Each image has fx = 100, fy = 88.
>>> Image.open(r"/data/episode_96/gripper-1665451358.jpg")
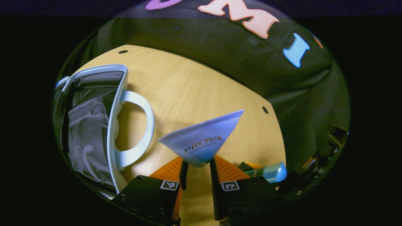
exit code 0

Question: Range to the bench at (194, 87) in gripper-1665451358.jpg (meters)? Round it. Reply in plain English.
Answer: It's 0.33 metres away.

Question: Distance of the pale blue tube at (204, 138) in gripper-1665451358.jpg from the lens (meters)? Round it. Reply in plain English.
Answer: About 0.08 metres from the camera.

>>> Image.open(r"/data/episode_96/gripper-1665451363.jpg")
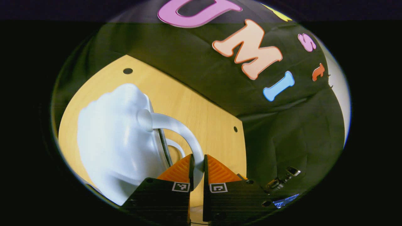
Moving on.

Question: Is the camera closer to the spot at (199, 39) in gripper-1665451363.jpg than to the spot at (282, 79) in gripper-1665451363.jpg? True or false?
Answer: True

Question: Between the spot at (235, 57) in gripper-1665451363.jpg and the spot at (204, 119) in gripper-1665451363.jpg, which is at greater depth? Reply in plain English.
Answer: The spot at (204, 119) in gripper-1665451363.jpg, by depth.

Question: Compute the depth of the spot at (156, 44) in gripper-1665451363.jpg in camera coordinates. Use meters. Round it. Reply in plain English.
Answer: Somewhere near 0.35 metres.

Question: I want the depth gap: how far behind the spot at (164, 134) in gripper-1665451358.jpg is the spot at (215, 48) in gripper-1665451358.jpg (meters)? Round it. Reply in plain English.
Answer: The spot at (215, 48) in gripper-1665451358.jpg is 0.17 metres farther back.

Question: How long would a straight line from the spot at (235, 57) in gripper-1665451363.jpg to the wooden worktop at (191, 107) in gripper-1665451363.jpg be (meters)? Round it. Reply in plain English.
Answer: About 0.39 metres, straight-line.

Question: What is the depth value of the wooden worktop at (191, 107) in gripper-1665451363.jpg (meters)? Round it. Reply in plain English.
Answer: Its depth is about 0.57 metres.

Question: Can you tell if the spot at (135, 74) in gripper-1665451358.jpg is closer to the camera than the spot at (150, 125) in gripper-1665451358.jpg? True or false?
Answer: False

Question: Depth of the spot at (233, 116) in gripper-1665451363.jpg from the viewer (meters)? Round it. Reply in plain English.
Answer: 0.86 metres, roughly.

